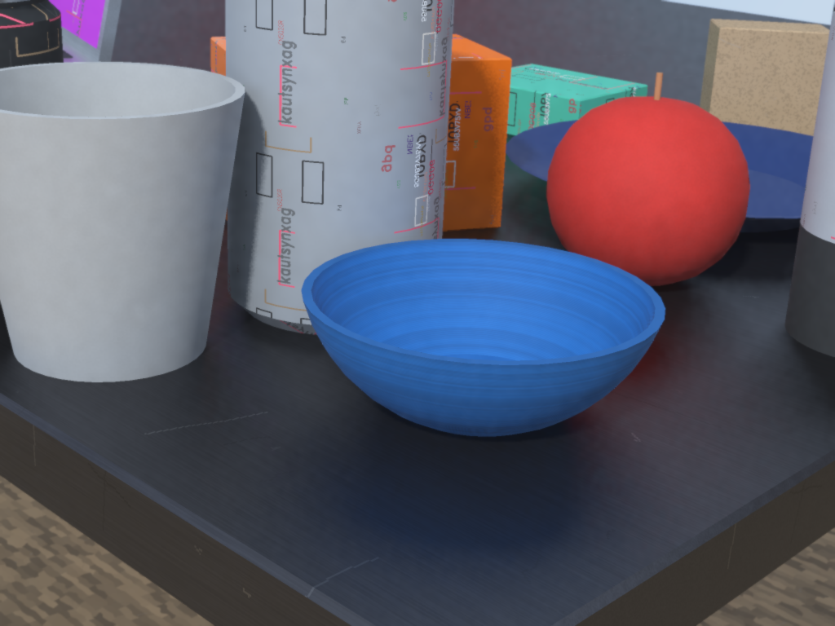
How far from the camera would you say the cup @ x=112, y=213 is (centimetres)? Around 38.1 cm.
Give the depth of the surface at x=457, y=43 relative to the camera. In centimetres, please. Around 58.4 cm.
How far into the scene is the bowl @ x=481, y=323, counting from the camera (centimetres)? Around 43.8 cm.
